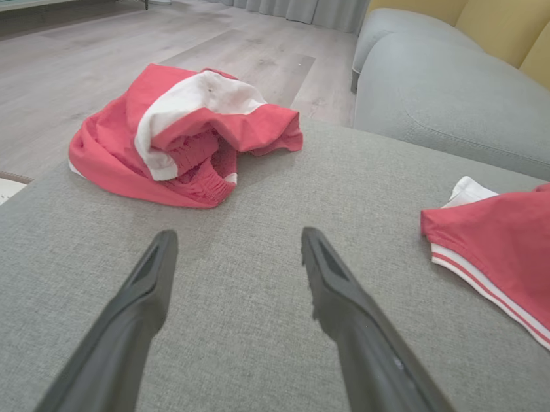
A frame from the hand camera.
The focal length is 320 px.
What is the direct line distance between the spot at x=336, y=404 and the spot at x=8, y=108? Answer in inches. roughly 52.6 inches
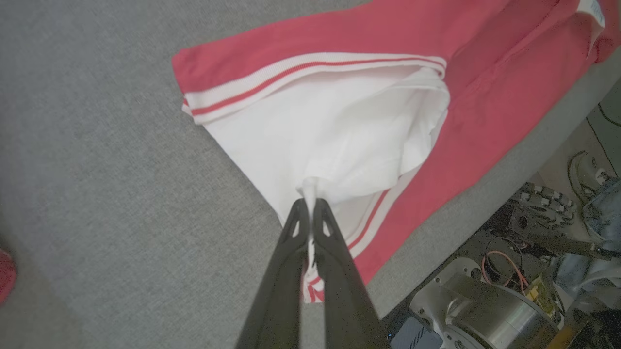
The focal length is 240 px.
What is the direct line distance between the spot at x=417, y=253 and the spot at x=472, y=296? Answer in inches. roughly 10.8 inches
